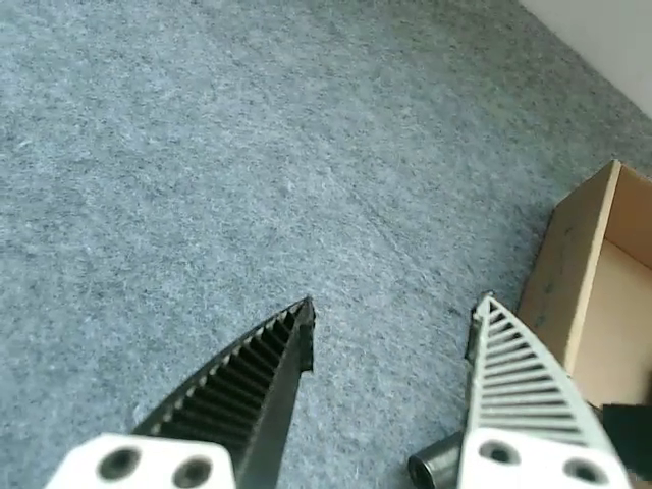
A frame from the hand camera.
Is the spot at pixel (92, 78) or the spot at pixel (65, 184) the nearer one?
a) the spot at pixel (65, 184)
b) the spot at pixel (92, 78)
a) the spot at pixel (65, 184)
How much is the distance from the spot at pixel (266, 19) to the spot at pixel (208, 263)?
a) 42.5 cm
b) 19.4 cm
b) 19.4 cm
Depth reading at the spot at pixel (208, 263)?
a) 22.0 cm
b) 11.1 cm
a) 22.0 cm
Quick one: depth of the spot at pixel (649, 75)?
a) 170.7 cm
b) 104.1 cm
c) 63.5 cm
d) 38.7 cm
d) 38.7 cm
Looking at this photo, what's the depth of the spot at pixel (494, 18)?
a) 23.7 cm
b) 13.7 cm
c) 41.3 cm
c) 41.3 cm
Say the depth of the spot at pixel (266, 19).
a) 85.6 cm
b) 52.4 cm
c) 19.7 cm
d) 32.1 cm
d) 32.1 cm
